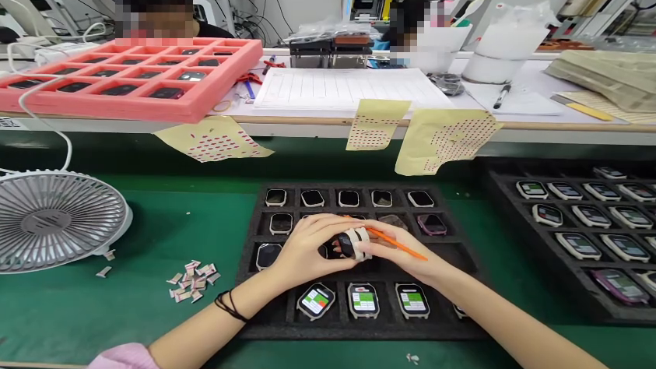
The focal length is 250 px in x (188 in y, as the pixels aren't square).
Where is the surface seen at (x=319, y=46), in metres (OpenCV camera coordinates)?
(-0.016, -0.352, 0.443)

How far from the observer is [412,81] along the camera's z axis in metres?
0.43

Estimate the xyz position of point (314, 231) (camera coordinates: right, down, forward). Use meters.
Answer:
(-0.018, 0.076, 0.316)

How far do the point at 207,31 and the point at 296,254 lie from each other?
125.6 centimetres

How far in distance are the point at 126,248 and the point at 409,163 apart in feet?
1.72

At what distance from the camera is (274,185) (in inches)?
19.99

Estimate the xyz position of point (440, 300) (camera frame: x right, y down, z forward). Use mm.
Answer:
(151, 206, 371)

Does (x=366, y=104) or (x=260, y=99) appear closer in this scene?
(x=366, y=104)

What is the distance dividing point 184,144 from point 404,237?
15.01 inches

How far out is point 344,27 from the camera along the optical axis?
16.82 inches

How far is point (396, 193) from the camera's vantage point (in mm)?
516

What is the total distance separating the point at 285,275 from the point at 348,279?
0.357 feet

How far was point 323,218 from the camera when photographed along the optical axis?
13.18 inches

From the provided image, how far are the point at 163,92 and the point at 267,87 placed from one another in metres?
0.16

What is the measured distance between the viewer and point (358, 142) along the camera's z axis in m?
0.39

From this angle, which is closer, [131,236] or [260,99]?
[260,99]

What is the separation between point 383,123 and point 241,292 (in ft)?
1.13

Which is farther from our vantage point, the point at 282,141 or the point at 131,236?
the point at 282,141

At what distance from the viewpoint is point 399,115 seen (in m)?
0.33

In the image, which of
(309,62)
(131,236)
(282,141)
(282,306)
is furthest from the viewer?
(282,141)

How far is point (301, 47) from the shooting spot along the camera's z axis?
1.470 feet

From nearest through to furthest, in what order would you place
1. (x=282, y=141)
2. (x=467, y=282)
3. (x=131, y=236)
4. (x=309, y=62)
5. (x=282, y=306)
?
(x=467, y=282), (x=282, y=306), (x=131, y=236), (x=309, y=62), (x=282, y=141)

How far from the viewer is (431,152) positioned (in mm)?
412
